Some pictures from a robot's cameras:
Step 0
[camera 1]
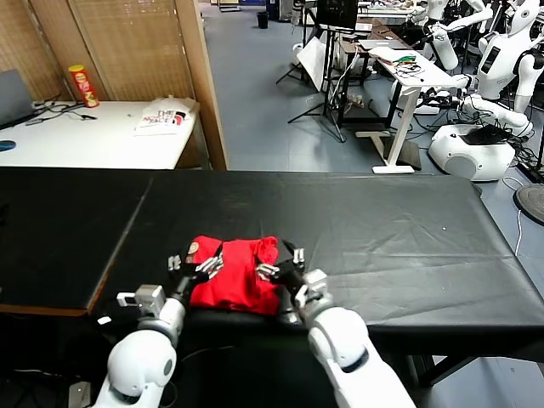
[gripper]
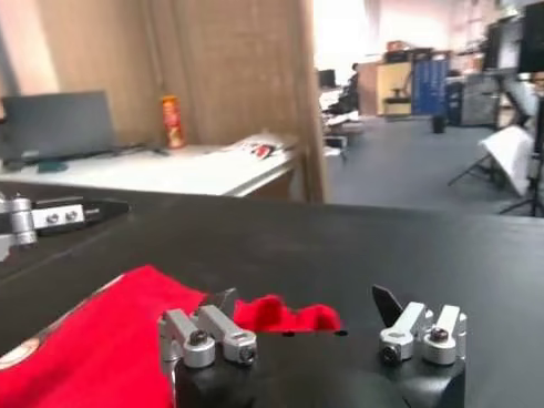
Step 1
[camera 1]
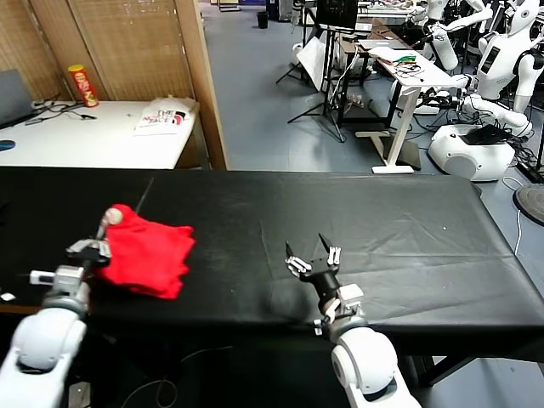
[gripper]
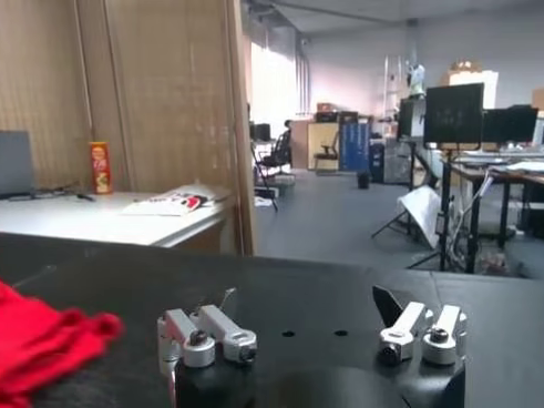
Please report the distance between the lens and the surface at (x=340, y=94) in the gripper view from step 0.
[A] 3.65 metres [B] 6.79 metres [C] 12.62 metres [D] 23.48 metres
[B] 6.79 metres
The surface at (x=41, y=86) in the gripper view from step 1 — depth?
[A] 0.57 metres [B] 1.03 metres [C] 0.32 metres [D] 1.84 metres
[D] 1.84 metres
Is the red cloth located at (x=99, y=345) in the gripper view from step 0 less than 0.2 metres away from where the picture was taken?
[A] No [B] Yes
[A] No
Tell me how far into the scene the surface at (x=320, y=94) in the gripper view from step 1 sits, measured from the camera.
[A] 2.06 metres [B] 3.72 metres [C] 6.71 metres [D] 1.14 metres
[C] 6.71 metres
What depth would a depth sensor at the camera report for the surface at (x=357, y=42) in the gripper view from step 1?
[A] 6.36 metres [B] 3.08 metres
[A] 6.36 metres
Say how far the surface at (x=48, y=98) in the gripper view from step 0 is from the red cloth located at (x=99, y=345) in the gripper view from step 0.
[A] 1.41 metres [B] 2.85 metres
[A] 1.41 metres
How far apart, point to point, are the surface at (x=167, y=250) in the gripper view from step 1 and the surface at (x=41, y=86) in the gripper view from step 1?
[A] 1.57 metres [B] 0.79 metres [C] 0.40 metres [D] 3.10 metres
[A] 1.57 metres
